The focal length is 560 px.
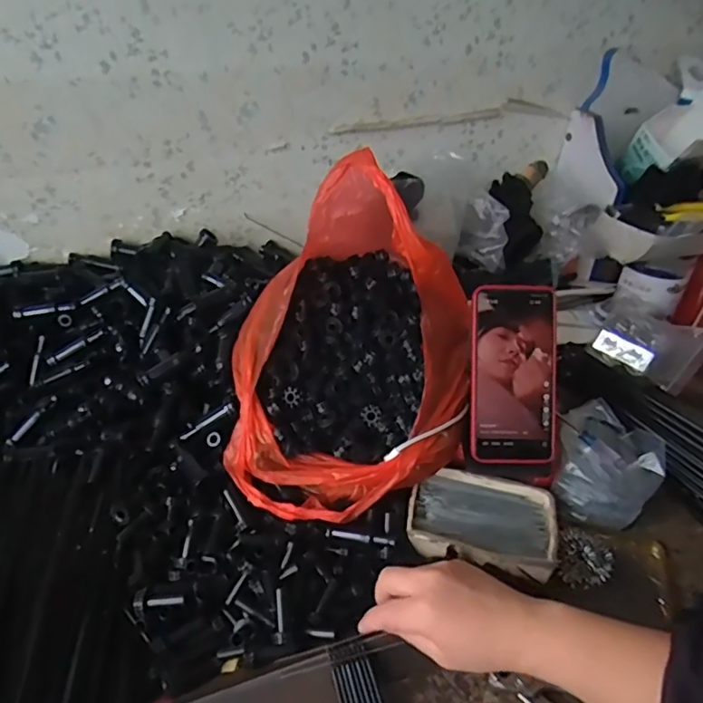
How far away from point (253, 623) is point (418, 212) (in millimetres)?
502

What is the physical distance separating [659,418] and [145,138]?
0.650 m

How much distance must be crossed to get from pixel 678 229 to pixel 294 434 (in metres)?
0.583

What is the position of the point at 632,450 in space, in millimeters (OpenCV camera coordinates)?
(290, 102, 578)

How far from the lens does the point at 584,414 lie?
58.1cm

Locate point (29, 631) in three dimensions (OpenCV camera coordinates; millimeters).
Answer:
(-230, 200, 401)

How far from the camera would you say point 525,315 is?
0.524m

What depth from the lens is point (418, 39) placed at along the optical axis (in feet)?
2.280

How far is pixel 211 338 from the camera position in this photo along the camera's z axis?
1.892 feet

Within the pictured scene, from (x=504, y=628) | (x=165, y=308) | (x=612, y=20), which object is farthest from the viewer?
(x=612, y=20)

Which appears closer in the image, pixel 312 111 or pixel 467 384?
pixel 467 384

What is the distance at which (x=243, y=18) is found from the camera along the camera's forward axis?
61.4cm

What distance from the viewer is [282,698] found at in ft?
1.303

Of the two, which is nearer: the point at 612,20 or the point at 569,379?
the point at 569,379

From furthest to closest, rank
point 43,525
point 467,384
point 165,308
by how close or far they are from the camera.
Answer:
point 165,308, point 467,384, point 43,525

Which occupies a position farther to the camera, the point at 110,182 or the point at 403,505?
the point at 110,182

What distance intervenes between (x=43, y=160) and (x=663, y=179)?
31.86 inches

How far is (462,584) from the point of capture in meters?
0.386

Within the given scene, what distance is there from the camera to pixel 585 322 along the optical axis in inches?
31.31

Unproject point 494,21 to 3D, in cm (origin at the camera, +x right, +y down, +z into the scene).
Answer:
(18.4, -42.6, 72.4)

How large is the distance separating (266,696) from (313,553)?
0.112 metres

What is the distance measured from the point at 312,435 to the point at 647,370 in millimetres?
471

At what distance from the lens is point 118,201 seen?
0.681 m
